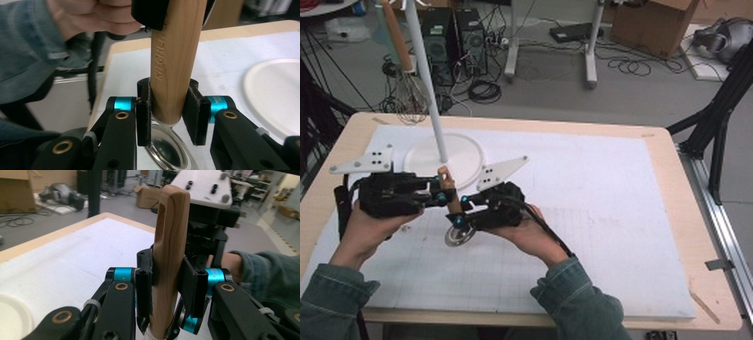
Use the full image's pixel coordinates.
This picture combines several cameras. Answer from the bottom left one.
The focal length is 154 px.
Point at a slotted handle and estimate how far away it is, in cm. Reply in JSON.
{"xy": [171, 223], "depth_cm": 7.8}
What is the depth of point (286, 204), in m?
4.50
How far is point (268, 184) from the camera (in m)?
5.31
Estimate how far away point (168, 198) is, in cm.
7.4
